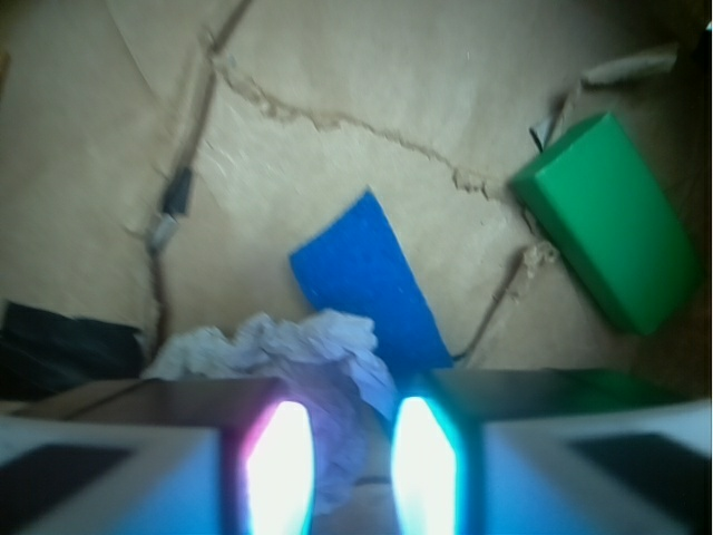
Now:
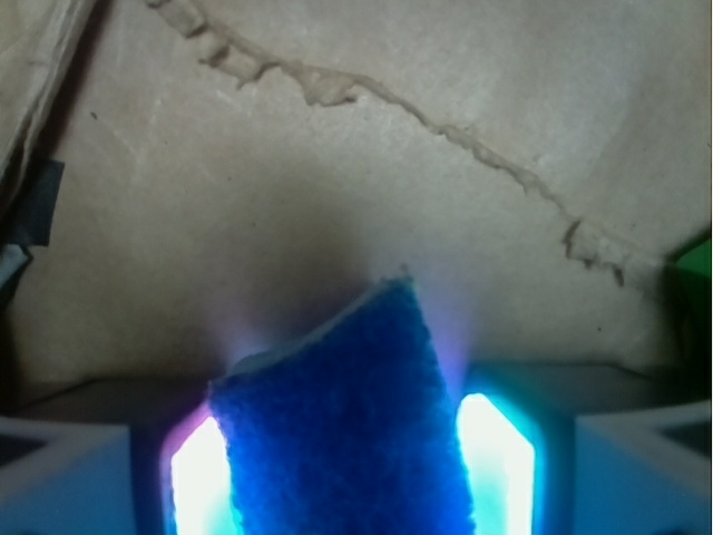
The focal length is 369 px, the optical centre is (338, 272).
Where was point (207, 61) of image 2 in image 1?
[266, 115]
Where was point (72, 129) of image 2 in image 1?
[198, 153]
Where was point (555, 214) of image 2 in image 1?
[445, 167]
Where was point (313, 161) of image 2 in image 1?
[323, 156]
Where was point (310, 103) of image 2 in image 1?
[318, 129]
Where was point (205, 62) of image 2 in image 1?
[265, 116]
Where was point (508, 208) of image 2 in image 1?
[421, 168]
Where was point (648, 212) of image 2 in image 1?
[494, 159]
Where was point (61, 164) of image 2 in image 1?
[194, 171]
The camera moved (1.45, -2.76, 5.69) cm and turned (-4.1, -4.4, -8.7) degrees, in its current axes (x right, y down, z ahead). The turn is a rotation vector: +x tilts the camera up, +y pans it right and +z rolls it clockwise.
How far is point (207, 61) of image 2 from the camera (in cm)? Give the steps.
Match in image 1: (266, 115)
Lens distortion: too large to triangulate
Estimated depth ≈ 5.5 cm
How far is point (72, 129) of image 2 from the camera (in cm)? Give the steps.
Match in image 1: (198, 153)
Lens distortion: too large to triangulate
Estimated depth ≈ 5.6 cm
